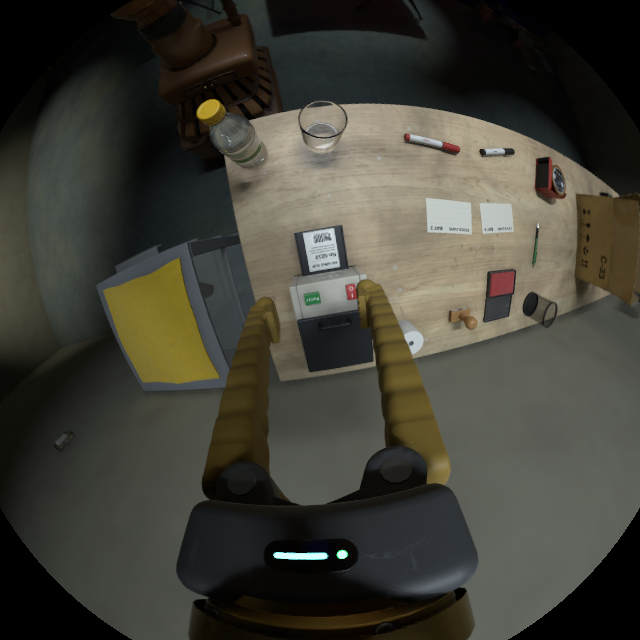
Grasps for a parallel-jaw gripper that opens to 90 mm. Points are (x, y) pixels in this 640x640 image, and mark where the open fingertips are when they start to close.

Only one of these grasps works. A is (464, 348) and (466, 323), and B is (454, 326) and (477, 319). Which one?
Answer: B

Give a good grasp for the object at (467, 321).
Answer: [[459, 332], [475, 308]]

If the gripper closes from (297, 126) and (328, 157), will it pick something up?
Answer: Yes

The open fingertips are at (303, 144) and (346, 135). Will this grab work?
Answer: Yes

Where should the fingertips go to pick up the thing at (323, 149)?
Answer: [[296, 141], [343, 146]]

